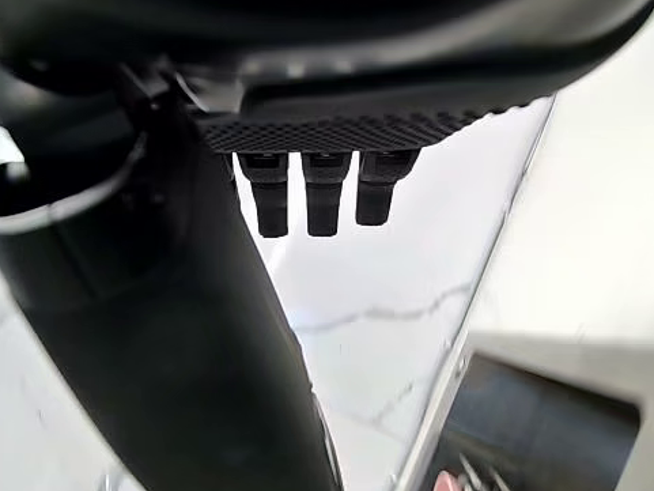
Could you estimate how far point column 453, row 264 is from the camera (cm)? Roughly is fine. Digits only.
Answer: 61
Where along the depth axis is point column 457, row 433, counting from the camera (cm)? Roughly is fine. Digits only.
Answer: 44
Say how far point column 443, row 439 is from point column 453, row 264. Measure in cm. Roughly is fine. Digits only.
Answer: 25
Let me know the depth of point column 174, row 431. Measure in cm. Roughly is fine. Digits only.
Answer: 6
